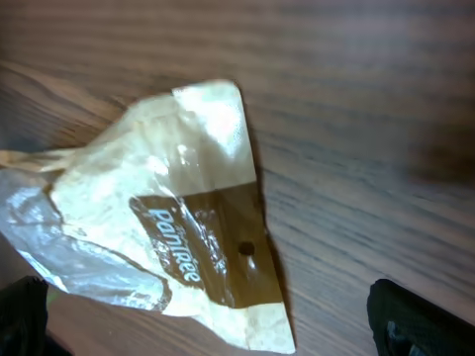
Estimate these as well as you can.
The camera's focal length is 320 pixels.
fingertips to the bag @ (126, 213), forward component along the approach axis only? 6.7 cm
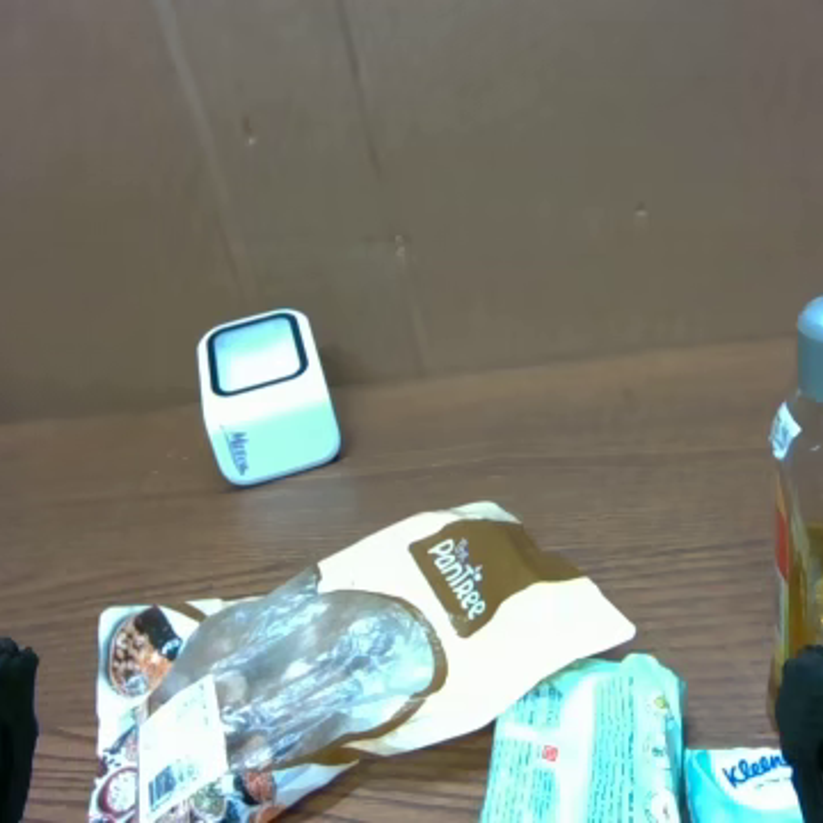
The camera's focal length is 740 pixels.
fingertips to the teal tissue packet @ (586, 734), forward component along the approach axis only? 12.0 cm
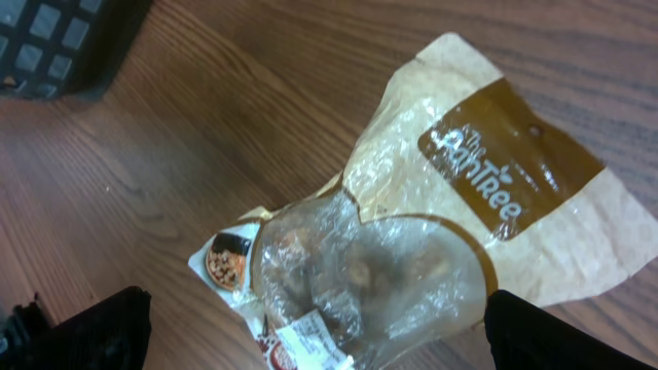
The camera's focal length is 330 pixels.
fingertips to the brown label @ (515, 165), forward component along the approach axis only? 8.2 cm
